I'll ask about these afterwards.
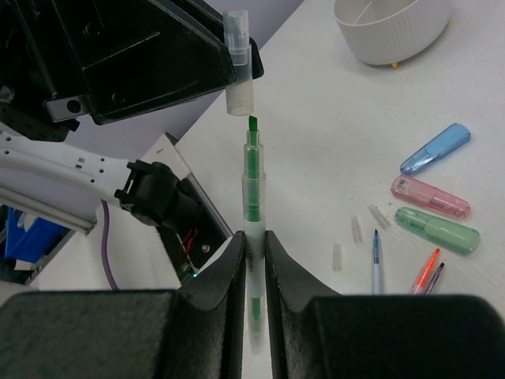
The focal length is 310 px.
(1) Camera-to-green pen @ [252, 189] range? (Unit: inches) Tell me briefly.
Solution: 5.3 inches, roughly.
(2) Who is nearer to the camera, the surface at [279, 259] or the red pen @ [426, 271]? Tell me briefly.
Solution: That's the surface at [279, 259].
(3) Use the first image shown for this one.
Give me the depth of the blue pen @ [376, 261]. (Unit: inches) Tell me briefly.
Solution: About 14.0 inches from the camera.
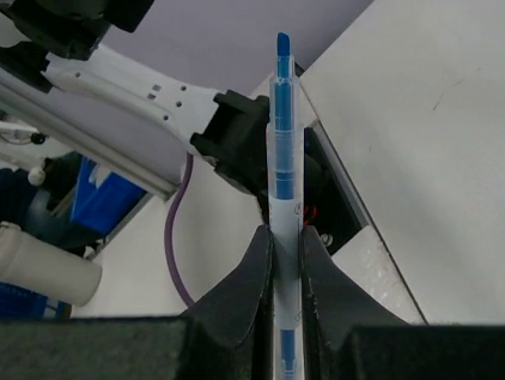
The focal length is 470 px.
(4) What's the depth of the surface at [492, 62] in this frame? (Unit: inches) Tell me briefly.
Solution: It's about 16.8 inches away.
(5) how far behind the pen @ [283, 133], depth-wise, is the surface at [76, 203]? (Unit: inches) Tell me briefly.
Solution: 39.0 inches farther.
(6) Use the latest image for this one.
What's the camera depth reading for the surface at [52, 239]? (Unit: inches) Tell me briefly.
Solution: Around 56.7 inches.
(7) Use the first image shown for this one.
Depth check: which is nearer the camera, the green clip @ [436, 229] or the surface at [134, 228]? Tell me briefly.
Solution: the green clip @ [436, 229]
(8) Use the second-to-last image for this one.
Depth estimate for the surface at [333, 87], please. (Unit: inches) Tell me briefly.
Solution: The camera is 20.6 inches from the surface at [333, 87].
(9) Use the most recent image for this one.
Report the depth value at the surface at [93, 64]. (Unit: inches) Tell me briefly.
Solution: 18.9 inches or so.
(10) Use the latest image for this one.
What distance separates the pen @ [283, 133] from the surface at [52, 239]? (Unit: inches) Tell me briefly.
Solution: I get 57.1 inches.
